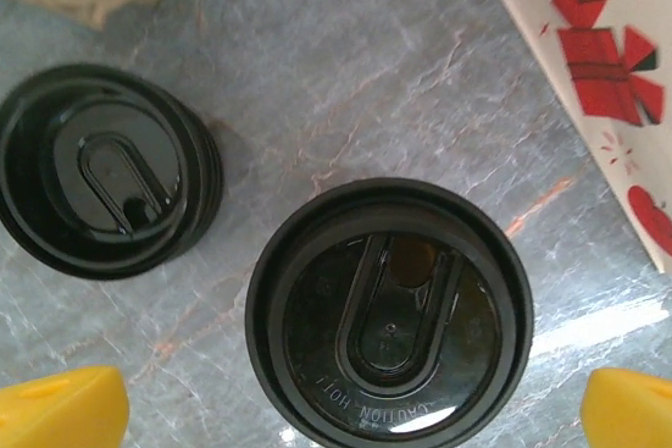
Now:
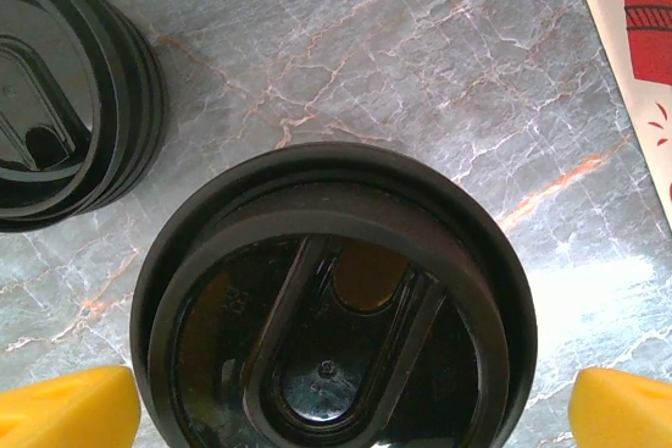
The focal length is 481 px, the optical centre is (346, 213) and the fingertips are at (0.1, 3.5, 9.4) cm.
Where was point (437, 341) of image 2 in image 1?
[464, 299]
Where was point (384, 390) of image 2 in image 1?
[432, 338]
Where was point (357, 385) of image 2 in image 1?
[413, 338]
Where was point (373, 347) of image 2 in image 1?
[420, 310]
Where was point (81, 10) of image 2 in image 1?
[169, 102]
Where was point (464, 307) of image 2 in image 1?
[479, 272]
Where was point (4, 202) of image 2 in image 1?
[106, 257]
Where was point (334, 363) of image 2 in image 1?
[394, 325]
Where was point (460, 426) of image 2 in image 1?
[487, 360]
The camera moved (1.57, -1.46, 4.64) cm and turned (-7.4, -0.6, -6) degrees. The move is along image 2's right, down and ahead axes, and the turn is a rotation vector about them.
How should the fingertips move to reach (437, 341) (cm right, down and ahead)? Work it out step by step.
Match in image 1: (464, 299)
Lens distortion: small
With the camera's turn undone = (464, 299) rotated by (7.4, 0.6, 6) degrees = (461, 248)
Shift in y = 248 - 341 = -93 px
Pixels from centre = 248 - 213 = 35 px
Depth = (focal length × move down - pixels from centre × move ahead) / shift = (481 × (-1.46) - 35 × 4.64) / (-93) = (-702.26 - 162.4) / (-93) = -864.66 / (-93) = 9.3 cm
Right of the camera = (x - centre x) × depth / focal length = (437 - 346) × 9.3 / 481 = 1.8 cm
Down from the camera = (y - centre y) × depth / focal length = (341 - 213) × 9.3 / 481 = 2.5 cm
Offset = (right, down, depth) - fingertips = (1.8, 2.5, 9.3) - (0.1, 3.5, 9.4) = (1.7, -1.0, -0.1) cm
Between the fingers? yes
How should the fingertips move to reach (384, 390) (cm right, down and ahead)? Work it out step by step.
Match in image 1: (432, 338)
Lens distortion: small
With the camera's turn undone = (432, 338) rotated by (7.4, 0.6, 6) degrees = (425, 282)
Shift in y = 282 - 390 = -108 px
Pixels from centre = 282 - 213 = 69 px
Depth = (focal length × move down - pixels from centre × move ahead) / shift = (481 × (-1.46) - 69 × 4.64) / (-108) = (-702.26 - 320.16) / (-108) = -1022.42 / (-108) = 9.5 cm
Right of the camera = (x - centre x) × depth / focal length = (384 - 346) × 9.5 / 481 = 0.8 cm
Down from the camera = (y - centre y) × depth / focal length = (390 - 213) × 9.5 / 481 = 3.5 cm
Offset = (right, down, depth) - fingertips = (0.8, 3.5, 9.5) - (0.1, 3.5, 9.4) = (0.7, 0.0, 0.1) cm
Between the fingers? yes
